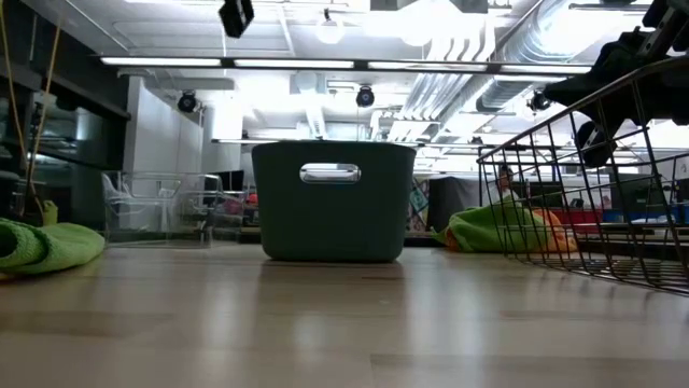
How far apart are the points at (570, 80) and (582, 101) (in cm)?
2.7
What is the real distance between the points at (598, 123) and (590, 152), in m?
0.055
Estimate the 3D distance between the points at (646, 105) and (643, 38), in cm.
7.9
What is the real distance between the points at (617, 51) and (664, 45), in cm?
3.8
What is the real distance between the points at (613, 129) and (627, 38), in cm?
10.4
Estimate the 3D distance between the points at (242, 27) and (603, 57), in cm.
45.0
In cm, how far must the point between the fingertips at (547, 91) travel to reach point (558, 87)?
1.0
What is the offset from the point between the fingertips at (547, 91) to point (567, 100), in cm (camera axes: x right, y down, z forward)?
1.8, 1.3, -0.7
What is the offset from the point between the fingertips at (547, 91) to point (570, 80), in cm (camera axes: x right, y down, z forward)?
2.1, -1.0, -0.6
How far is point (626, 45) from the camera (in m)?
0.396
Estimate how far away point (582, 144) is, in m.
0.453
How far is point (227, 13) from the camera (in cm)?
42.8
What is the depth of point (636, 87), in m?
0.343
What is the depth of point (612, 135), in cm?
40.2
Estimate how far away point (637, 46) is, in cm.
38.8
